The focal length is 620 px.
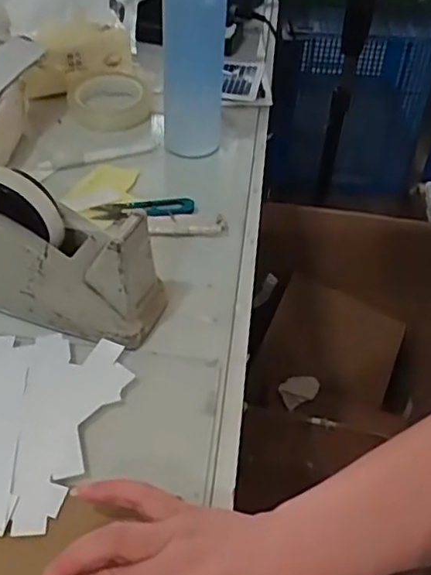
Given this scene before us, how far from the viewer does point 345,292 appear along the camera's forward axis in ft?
3.691

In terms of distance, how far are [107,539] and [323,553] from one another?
4.79 inches

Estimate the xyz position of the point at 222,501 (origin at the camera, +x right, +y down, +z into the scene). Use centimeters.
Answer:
(0.4, 14.2, 41.8)

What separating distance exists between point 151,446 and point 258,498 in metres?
0.441

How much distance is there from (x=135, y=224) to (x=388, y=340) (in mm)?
806

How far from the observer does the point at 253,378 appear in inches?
44.67

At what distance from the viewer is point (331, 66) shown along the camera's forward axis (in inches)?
68.65

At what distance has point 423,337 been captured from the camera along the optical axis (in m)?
1.151

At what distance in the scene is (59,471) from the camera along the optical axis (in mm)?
412

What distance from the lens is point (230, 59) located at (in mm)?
865

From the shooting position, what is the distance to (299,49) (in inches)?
62.52

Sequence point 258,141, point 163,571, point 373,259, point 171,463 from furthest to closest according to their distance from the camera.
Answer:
point 373,259
point 258,141
point 171,463
point 163,571

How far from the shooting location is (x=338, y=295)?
1.127 m

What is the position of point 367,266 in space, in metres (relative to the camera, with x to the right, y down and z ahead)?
(0.266, -0.037, 1.087)

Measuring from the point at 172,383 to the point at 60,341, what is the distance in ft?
0.313

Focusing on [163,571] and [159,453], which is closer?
[163,571]

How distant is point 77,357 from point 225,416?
12.3 centimetres

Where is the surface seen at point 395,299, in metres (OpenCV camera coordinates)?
(0.323, 0.022, 1.123)

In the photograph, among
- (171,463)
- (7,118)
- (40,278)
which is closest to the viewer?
(171,463)

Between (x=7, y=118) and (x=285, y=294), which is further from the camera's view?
(x=285, y=294)

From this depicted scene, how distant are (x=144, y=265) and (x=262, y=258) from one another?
620 millimetres

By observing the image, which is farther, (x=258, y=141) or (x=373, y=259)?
(x=373, y=259)

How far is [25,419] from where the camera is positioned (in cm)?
43.8
